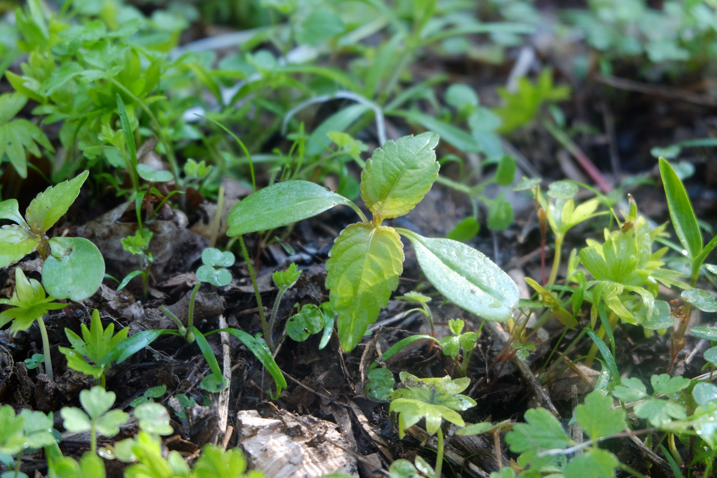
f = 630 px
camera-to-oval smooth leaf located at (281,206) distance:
10 centimetres
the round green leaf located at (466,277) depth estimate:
10 centimetres
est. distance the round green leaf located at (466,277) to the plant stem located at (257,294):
3 centimetres
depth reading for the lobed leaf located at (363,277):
10 centimetres
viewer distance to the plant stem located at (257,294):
10 centimetres
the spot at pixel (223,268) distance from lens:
11 centimetres
